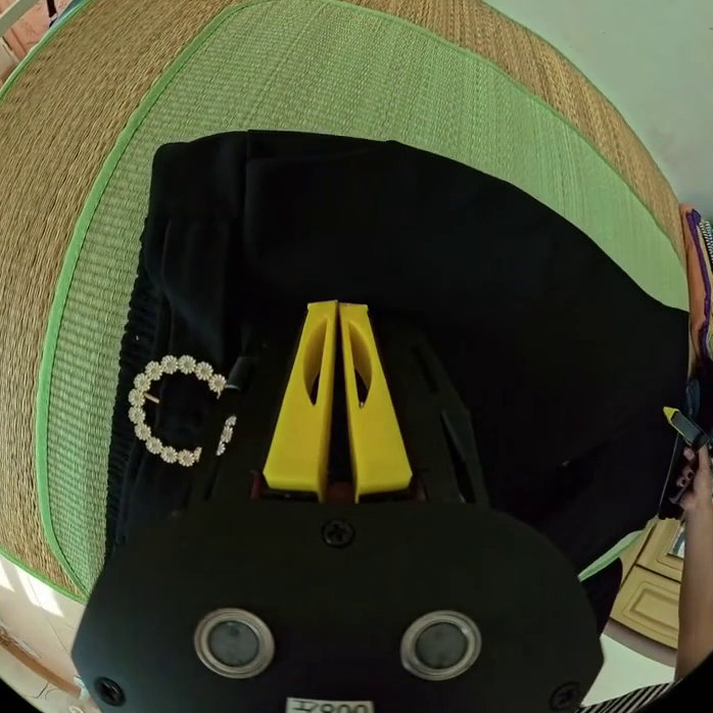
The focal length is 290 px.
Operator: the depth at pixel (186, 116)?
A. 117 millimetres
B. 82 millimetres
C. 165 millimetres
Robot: C
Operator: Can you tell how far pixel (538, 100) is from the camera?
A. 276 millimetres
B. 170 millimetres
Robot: A
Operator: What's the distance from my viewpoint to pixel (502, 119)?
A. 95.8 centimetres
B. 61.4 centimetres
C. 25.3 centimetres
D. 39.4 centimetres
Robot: C
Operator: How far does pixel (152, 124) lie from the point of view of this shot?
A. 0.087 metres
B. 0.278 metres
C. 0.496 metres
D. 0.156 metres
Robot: D
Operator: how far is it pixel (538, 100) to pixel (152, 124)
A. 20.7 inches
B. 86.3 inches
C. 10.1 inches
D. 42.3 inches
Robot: A
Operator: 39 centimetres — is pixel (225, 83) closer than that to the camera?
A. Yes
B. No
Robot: A
